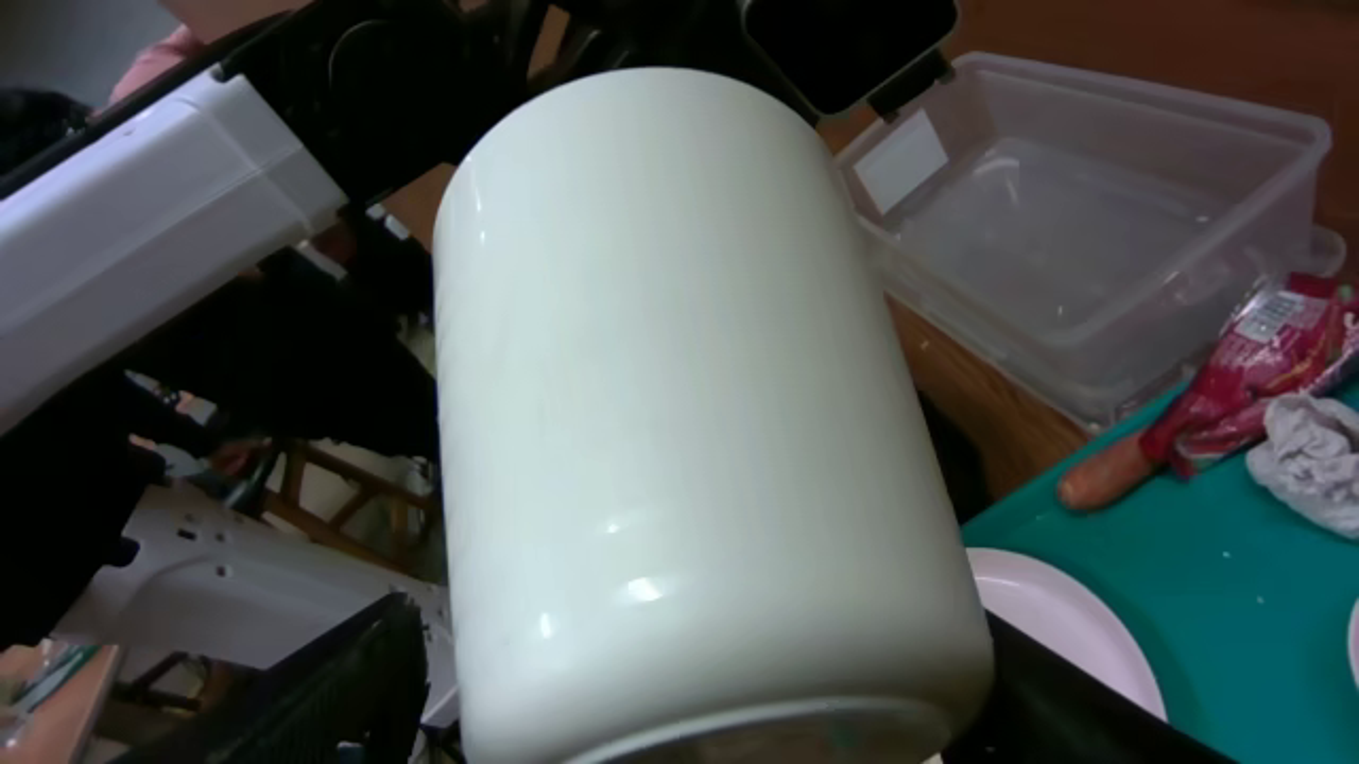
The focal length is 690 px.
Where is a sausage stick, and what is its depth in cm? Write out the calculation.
Pixel: (1105, 478)
Endpoints: (1062, 502), (1145, 454)
Span in the image = √((1145 − 1062)² + (502 − 454)²) = 96 px
Actual span ≈ 5.3 cm
Depth = focal length × actual span / span in the image = 690 × 5.3 / 96 = 38.1 cm
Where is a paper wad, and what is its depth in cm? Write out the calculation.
Pixel: (1317, 455)
Endpoints: (1301, 395), (1301, 514)
Span in the image = 514 − 395 = 119 px
Actual span ≈ 5.9 cm
Depth = focal length × actual span / span in the image = 690 × 5.9 / 119 = 34.2 cm
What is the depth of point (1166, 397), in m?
0.414
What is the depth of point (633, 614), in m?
0.062
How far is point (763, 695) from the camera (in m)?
0.062
